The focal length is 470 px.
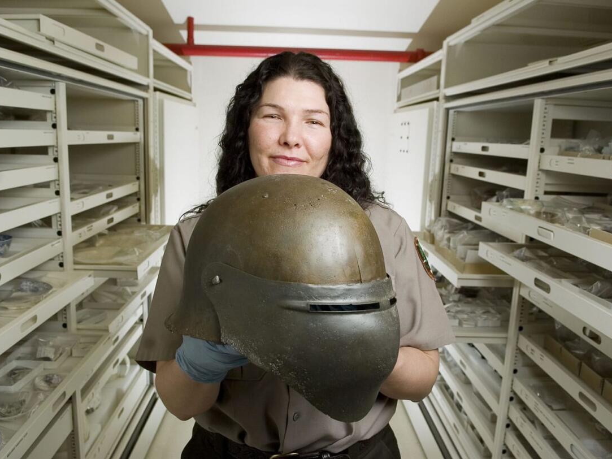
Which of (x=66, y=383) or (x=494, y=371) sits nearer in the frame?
(x=66, y=383)

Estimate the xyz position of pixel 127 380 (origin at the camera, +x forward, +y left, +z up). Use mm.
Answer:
(2532, 961, -816)

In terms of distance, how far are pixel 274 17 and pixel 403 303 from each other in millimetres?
3096

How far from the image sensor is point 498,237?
2459 mm

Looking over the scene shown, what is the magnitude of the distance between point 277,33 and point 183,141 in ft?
4.03

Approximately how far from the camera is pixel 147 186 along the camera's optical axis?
2.90m

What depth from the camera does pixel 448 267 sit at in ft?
7.10

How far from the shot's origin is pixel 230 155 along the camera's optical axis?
4.05 feet

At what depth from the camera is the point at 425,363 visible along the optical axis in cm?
96

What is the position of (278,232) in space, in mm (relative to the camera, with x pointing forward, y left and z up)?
(649, 38, -4)

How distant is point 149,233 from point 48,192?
80cm

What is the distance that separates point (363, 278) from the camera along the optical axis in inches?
26.2

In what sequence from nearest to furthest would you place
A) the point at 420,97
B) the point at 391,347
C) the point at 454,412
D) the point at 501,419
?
the point at 391,347, the point at 501,419, the point at 454,412, the point at 420,97

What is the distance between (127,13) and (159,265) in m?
1.40

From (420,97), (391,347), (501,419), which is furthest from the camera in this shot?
(420,97)

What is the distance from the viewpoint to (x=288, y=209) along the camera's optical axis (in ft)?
2.18

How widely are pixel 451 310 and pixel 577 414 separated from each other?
73 centimetres

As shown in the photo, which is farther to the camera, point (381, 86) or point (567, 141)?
point (381, 86)

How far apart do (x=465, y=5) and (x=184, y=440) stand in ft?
10.5

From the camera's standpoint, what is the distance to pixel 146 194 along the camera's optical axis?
291cm

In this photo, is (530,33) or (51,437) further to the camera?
(530,33)

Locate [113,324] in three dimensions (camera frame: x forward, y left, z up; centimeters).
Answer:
(202, 83, -41)

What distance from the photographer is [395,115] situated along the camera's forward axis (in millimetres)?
3794
